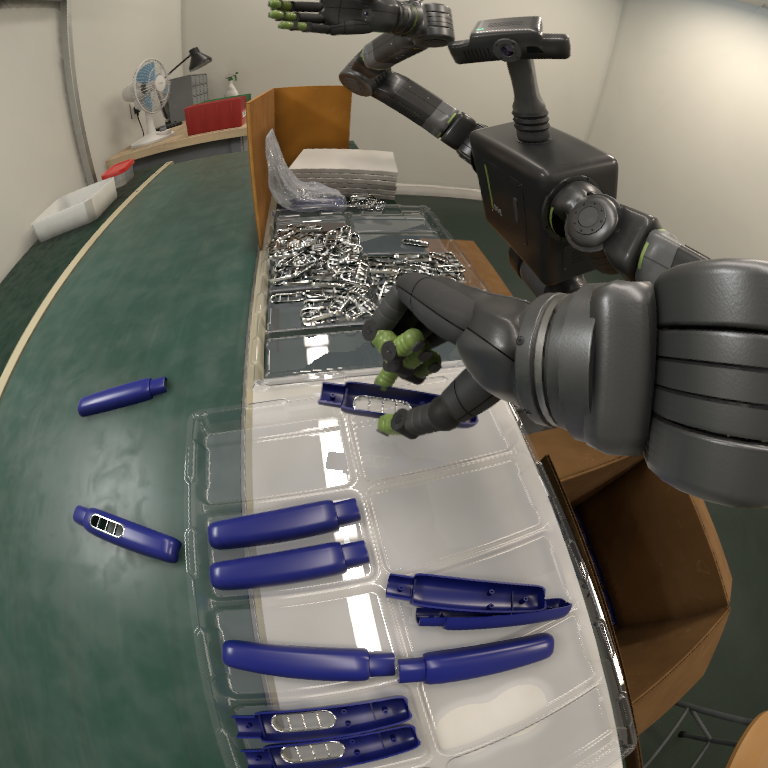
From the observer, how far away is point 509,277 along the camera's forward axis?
6.243 feet

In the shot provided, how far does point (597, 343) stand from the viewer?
96 mm

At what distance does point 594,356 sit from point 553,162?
1.591 ft

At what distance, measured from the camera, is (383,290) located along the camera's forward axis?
0.43 metres

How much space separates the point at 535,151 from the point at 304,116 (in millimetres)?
594

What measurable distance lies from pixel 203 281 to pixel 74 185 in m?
1.03

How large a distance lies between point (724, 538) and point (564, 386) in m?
1.92

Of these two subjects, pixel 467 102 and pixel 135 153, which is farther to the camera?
pixel 467 102

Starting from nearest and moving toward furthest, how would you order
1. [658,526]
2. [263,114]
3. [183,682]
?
[183,682], [263,114], [658,526]

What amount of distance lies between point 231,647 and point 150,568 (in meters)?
0.10

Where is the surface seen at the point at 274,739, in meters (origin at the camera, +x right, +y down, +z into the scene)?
(-0.076, 0.245, 0.133)

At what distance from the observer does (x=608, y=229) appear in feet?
1.14

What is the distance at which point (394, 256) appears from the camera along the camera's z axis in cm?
49.0

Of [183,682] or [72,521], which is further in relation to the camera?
[72,521]

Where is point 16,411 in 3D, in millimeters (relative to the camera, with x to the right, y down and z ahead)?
(-499, 37, 266)

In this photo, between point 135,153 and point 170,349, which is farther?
point 135,153

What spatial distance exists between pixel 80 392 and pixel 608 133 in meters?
3.69

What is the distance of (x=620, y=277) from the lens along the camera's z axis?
7.247ft

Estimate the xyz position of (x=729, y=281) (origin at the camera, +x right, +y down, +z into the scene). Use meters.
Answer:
(0.090, -0.027, 0.053)

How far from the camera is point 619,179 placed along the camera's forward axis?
208.1 centimetres

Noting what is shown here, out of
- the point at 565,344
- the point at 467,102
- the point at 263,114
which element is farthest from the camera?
the point at 467,102

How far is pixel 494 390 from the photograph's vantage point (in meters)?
0.14

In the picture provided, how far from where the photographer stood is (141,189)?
726mm
